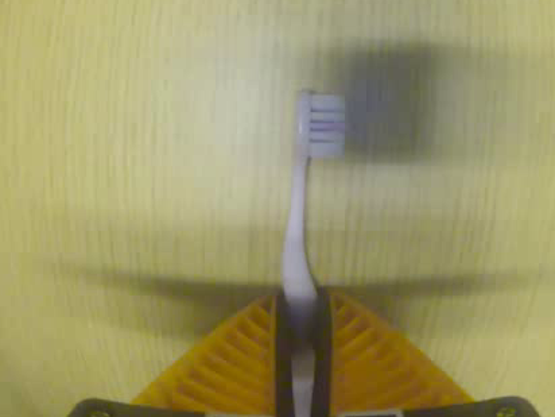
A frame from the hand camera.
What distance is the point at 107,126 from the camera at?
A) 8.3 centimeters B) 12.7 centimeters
B
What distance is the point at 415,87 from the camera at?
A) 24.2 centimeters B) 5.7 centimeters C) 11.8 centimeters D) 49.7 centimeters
C
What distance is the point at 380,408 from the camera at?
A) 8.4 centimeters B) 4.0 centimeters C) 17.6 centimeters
A
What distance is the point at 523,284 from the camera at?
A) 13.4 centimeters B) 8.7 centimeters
A
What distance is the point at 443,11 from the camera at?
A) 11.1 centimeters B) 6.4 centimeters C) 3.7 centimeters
A
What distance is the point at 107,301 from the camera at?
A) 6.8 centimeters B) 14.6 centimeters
B
